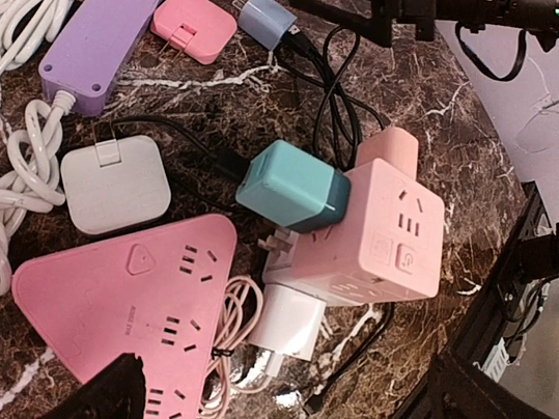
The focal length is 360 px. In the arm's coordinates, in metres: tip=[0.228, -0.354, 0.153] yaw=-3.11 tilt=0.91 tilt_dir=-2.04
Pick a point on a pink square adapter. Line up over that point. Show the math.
Pink square adapter: pixel (194, 25)
Where the gripper would land: (189, 344)
Error right in the picture ≈ -0.014 m
Error up in the picture ≈ 0.235 m
Picture right, in the arm's axes = (cos(yaw), sin(yaw)) = (cos(-3.11), sin(-3.11)) = (-1.000, -0.032)
Picture up, in the arm's axes = (-sin(yaw), cos(yaw)) = (0.032, -1.000)
Move = error right * picture right + error up * picture up = -0.014 * (-1.000, -0.032) + 0.235 * (0.032, -1.000) = (0.022, -0.235) m
Goal = tip + move = (0.228, -0.354) + (0.022, -0.235) = (0.250, -0.589) m
Distance to move = sqrt(0.022^2 + (-0.235)^2) = 0.236 m
Lined up already (within 0.02 m)? 0.236 >= 0.02, so no
